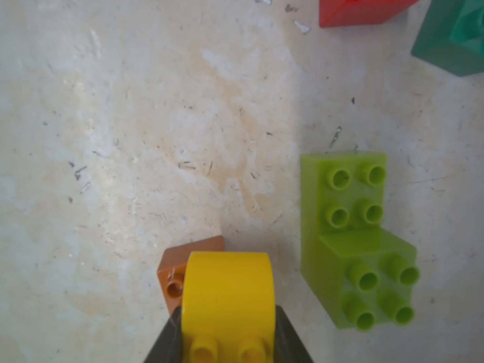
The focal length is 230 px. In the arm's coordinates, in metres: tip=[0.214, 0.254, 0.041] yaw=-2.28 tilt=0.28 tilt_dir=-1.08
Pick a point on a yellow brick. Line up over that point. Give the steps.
Yellow brick: pixel (228, 290)
Where the gripper would land: (231, 311)
Gap right in the picture ≈ -0.003 m
Gap up in the picture ≈ 0.022 m
Picture right, in the arm's axes = (cos(yaw), sin(yaw)) = (cos(-2.28), sin(-2.28)) = (-0.651, -0.759)
Picture up, in the arm's axes = (-sin(yaw), cos(yaw)) = (0.759, -0.651)
Move = gap right × picture right + gap up × picture up = -0.003 × (-0.651, -0.759) + 0.022 × (0.759, -0.651) = (0.019, -0.012) m
New position = tip + move = (0.214, 0.254) + (0.019, -0.012) = (0.233, 0.242) m
Distance to move = √(0.019² + (-0.012)²) = 0.022 m
Lined up before moving (within 0.02 m)? 0.022 ≥ 0.02, so no
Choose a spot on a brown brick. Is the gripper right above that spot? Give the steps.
Brown brick: pixel (174, 271)
Where the gripper would land: (231, 311)
Gap right in the picture ≈ -0.025 m
Gap up in the picture ≈ 0.013 m
Picture right, in the arm's axes = (cos(yaw), sin(yaw)) = (cos(-2.28), sin(-2.28)) = (-0.651, -0.759)
Picture up, in the arm's axes = (-sin(yaw), cos(yaw)) = (0.759, -0.651)
Move = gap right × picture right + gap up × picture up = -0.025 × (-0.651, -0.759) + 0.013 × (0.759, -0.651) = (0.026, 0.011) m
New position = tip + move = (0.214, 0.254) + (0.026, 0.011) = (0.240, 0.265) m
Distance to move = √(0.026² + 0.011²) = 0.028 m
Lined up (within 0.02 m)? 0.028 ≥ 0.02, so no
